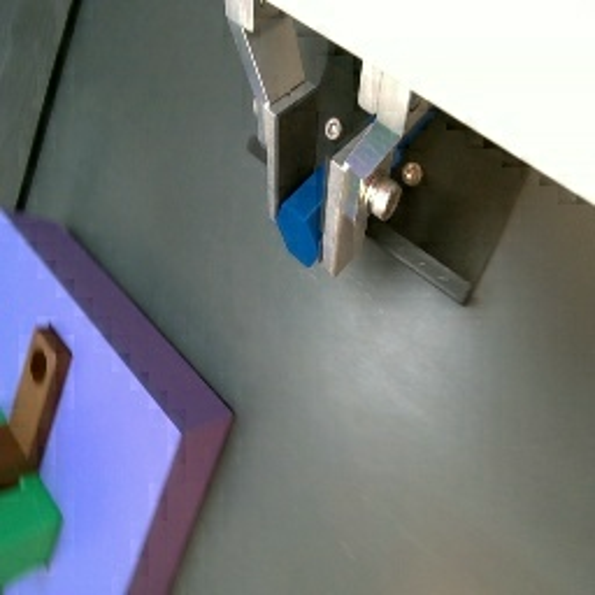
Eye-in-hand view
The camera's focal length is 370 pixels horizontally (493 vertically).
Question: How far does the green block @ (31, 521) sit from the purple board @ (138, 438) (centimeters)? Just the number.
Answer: 9.1

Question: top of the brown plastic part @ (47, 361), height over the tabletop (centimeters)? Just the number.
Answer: 6.5

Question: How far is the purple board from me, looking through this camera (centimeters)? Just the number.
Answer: 21.3

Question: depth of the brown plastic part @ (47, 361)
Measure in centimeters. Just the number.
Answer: 25.5

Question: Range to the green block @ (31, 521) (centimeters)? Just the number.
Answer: 23.0

